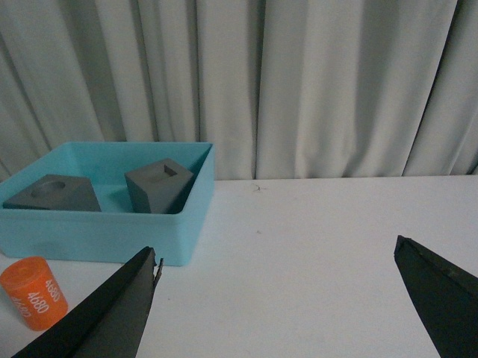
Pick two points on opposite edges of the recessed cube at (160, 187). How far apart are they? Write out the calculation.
True size ~ 10.9 cm
Endpoints: (130, 195), (189, 180)
Size in the image = sqrt((189 - 130)**2 + (195 - 180)**2) = 61 px
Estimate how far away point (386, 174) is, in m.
0.660
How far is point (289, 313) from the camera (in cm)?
37.8
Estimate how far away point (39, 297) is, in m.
0.340
